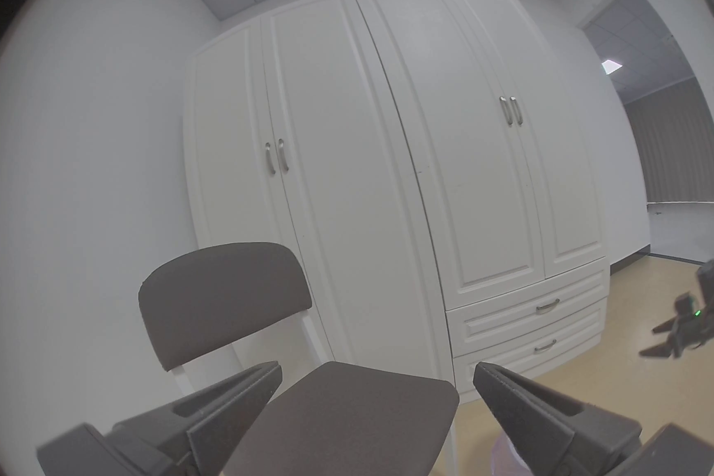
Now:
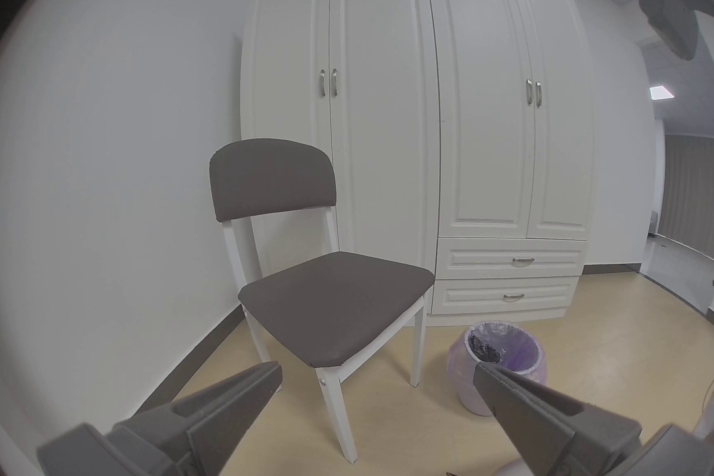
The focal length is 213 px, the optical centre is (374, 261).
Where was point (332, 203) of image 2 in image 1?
[308, 305]
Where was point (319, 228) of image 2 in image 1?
[302, 330]
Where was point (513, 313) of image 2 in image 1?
[548, 362]
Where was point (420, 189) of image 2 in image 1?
[411, 261]
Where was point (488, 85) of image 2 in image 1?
[460, 115]
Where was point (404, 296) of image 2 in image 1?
[422, 452]
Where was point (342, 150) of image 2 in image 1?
[308, 234]
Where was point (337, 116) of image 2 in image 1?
[294, 194]
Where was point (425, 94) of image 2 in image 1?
[391, 145]
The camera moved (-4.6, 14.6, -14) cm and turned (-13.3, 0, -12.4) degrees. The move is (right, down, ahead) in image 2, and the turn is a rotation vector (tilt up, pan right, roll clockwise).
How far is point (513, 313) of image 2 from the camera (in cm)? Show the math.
In image 1: (548, 362)
Lens distortion: too large to triangulate
Depth: about 93.6 cm
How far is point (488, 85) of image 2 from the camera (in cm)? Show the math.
In image 1: (460, 115)
Lens distortion: too large to triangulate
Depth: about 59.5 cm
